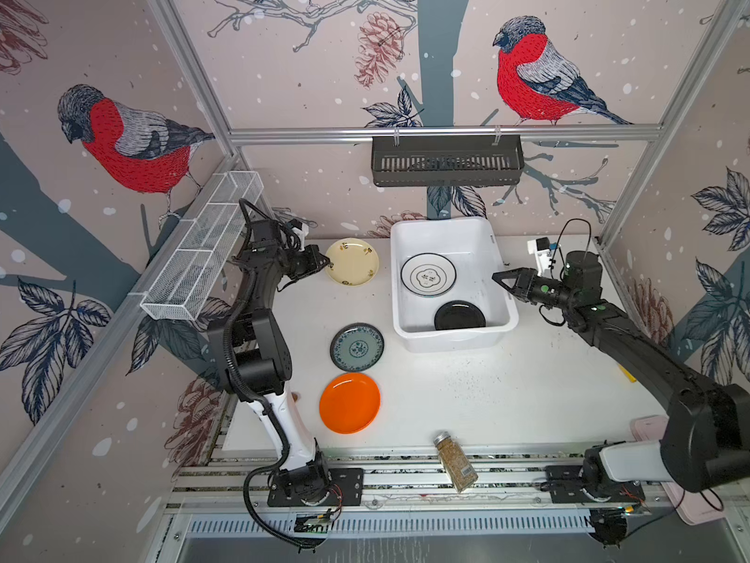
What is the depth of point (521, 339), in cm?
97.0
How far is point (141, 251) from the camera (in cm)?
70.2
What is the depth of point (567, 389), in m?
0.889
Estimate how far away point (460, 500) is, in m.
0.736
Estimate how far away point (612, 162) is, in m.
1.035
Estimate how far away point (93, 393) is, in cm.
54.7
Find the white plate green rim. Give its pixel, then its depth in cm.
(424, 275), 111.8 cm
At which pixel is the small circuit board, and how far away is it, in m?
(303, 524), 0.719 m
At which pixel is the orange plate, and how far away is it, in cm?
(350, 401), 86.8 cm
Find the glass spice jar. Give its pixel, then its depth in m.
(463, 476), 0.719 m
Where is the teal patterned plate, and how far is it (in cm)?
(357, 346), 97.0 cm
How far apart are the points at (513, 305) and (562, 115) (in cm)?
54.1
